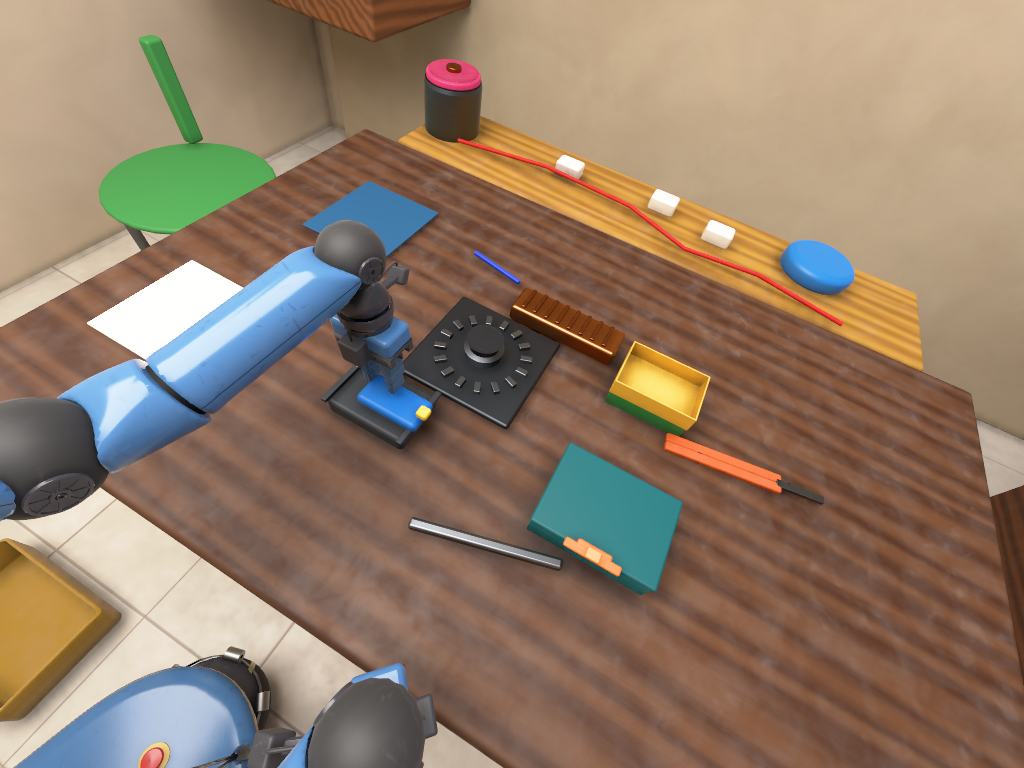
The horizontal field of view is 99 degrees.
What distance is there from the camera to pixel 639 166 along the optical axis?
1835 mm

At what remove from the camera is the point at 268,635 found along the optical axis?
1.109 meters

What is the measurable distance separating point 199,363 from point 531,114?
1928 millimetres

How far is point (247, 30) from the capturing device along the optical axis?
1.903m

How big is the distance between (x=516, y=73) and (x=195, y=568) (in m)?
2.084

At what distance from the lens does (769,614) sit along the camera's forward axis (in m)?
0.612

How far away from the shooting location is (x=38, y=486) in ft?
1.066

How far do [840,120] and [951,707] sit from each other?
1.635m

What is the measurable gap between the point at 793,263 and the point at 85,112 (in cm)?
235.7

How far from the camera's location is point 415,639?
53.6 cm

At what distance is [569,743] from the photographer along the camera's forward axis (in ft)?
1.638

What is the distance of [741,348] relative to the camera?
911 millimetres

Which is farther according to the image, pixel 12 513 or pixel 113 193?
pixel 113 193

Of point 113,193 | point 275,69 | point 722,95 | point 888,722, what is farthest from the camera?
point 275,69

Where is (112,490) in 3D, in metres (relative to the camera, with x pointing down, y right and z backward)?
(0.143, -0.537, -0.586)

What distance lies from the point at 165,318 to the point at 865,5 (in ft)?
6.349

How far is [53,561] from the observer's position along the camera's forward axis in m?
1.135

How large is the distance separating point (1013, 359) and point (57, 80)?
140.70 inches

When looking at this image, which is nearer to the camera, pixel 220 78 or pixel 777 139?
pixel 777 139

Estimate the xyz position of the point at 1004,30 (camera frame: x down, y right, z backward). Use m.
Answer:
(-0.941, 1.310, -1.161)

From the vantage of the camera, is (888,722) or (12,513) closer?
(12,513)

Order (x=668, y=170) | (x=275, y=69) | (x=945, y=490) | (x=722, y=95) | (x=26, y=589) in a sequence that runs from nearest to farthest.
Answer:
(x=945, y=490) → (x=26, y=589) → (x=722, y=95) → (x=668, y=170) → (x=275, y=69)

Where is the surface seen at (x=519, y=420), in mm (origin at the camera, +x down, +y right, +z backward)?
(62, 13, -736)
